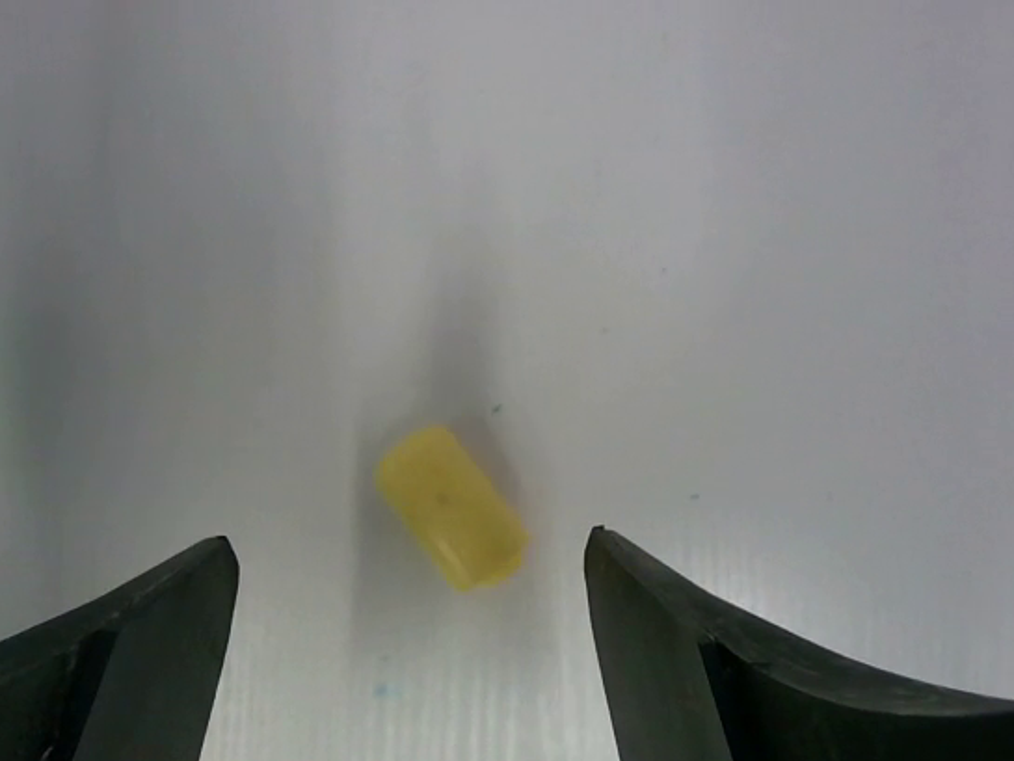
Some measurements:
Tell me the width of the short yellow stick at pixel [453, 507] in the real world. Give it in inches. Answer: I'd estimate 1 inch.
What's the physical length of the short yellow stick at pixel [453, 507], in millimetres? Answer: It comes to about 44 millimetres.
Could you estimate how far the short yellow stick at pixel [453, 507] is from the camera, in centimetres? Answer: I'd say 19 centimetres.
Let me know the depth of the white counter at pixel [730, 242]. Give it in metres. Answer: 0.20 metres, roughly.
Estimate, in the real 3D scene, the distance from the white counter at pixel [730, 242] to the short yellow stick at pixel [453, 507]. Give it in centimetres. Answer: That's roughly 10 centimetres.
